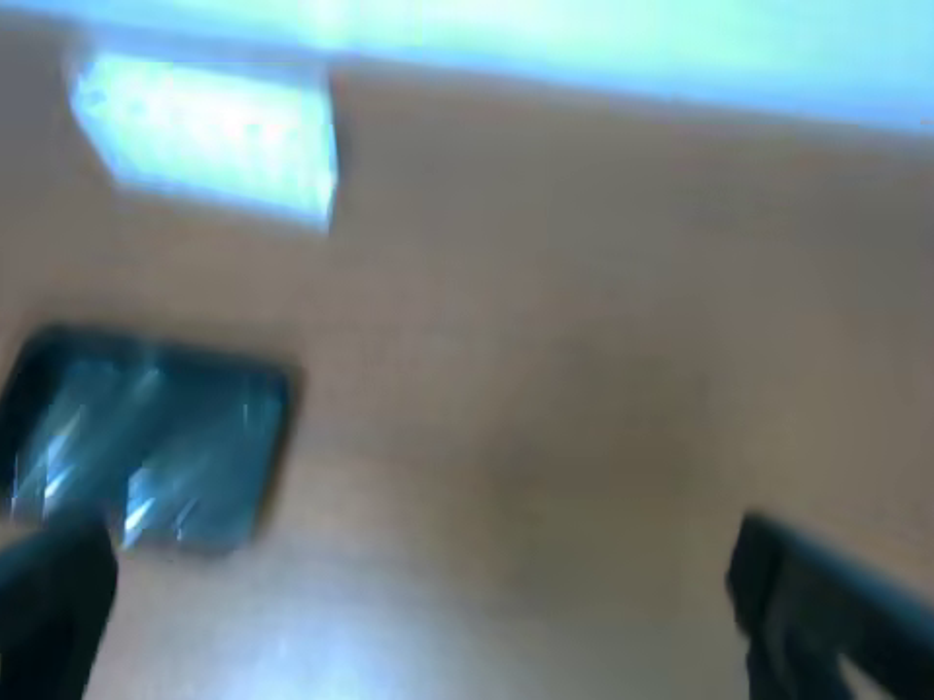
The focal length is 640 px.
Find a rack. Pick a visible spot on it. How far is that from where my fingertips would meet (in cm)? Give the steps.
Where the fingertips would meet: at (420, 551), depth ≈ 9.9 cm
Rack: at (205, 135), depth ≈ 44.7 cm
Forward = object depth - fingertip depth = 44.7 - 9.9 = 34.8 cm
Right of the fingertips ≈ -15.1 cm
Down from the fingertips ≈ -18.6 cm
Distance = √(forward² + right² + down²) = √(34.8² + (-15.1)² + (-18.6)²) = 42.2 cm
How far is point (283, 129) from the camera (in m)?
0.45
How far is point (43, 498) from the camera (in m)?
0.42
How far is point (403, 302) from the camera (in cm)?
49.5
